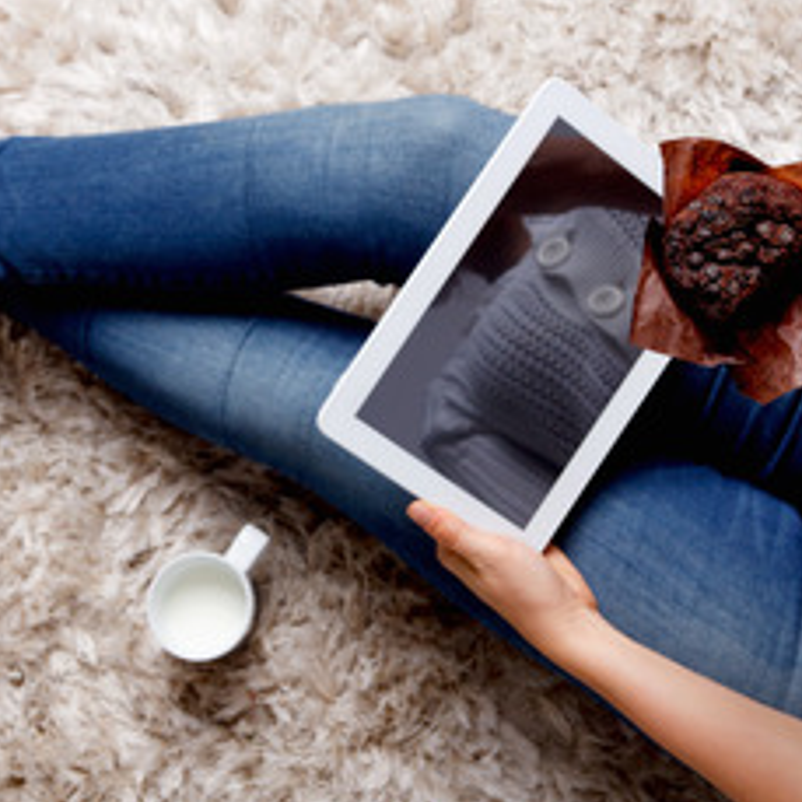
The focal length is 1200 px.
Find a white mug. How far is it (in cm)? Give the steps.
Location: (204, 600)
Edge pixels: (166, 649), (260, 530)
Apparent span = sqrt((260 - 166)^2 + (649 - 530)^2) = 152 px
True span ≈ 9.8 cm
Depth = focal length * true span / apparent span = 1200 * 9.8 / 152 = 77.4 cm
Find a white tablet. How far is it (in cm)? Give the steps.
Location: (516, 327)
Edge pixels: (443, 502), (604, 113)
Apparent span = sqrt((604 - 443)^2 + (502 - 113)^2) = 421 px
True span ≈ 22.9 cm
Depth = focal length * true span / apparent span = 1200 * 22.9 / 421 = 65.3 cm
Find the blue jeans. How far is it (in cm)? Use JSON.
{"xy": [264, 351], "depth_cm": 70.7}
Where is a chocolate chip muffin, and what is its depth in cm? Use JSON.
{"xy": [744, 250], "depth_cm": 51.7}
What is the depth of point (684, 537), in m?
0.633
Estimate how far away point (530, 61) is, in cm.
85.8
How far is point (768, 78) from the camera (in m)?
0.852
